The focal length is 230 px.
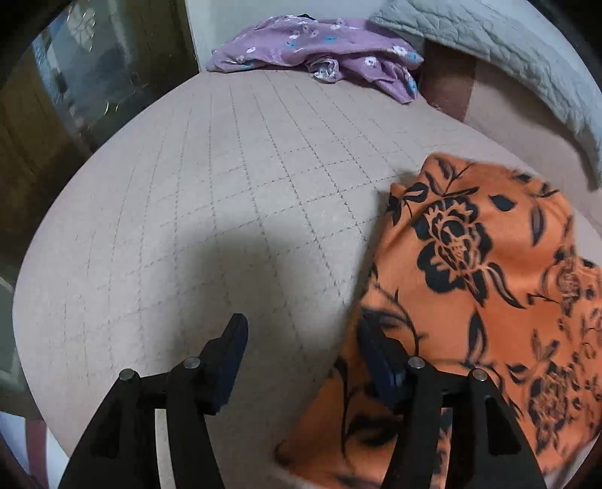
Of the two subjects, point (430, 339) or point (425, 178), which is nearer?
point (430, 339)

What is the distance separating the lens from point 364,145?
0.22m

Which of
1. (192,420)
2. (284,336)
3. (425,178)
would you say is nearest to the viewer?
(192,420)

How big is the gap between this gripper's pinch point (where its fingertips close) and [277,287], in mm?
24

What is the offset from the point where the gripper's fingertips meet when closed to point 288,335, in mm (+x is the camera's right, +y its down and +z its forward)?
(-7, 9, -5)

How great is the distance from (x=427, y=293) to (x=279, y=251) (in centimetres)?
9.6

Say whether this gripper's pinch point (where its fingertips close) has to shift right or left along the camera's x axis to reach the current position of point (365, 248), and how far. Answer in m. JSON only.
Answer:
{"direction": "right", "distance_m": 0.045}

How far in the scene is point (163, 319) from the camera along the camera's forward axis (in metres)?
0.13

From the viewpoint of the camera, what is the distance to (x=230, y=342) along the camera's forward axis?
0.09 meters

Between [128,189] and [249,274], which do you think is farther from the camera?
[128,189]

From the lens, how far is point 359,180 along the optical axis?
0.616 ft

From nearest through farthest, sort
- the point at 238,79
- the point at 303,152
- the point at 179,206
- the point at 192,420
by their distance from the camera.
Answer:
the point at 192,420
the point at 179,206
the point at 303,152
the point at 238,79

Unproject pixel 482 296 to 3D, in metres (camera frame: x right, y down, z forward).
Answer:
(0.111, 0.023, 0.106)

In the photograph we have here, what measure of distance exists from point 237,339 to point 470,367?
0.391ft

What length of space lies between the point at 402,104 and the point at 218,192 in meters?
0.33

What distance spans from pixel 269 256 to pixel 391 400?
0.11 metres

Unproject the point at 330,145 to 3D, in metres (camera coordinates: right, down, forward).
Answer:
(0.031, -0.115, 0.214)

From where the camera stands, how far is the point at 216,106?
0.28m

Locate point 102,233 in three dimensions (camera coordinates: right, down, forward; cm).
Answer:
(-19.4, -2.4, 16.5)

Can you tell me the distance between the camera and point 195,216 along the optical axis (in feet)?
0.56

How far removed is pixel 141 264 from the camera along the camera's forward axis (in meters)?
0.15

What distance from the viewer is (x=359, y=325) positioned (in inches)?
4.09

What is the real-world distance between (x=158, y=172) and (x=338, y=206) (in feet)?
0.63

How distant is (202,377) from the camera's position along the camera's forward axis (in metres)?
0.07

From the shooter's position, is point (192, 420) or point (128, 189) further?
point (128, 189)

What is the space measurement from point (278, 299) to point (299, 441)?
8.3 cm

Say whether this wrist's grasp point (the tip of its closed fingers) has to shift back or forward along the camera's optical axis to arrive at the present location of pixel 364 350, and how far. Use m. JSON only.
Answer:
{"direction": "back", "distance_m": 0.037}
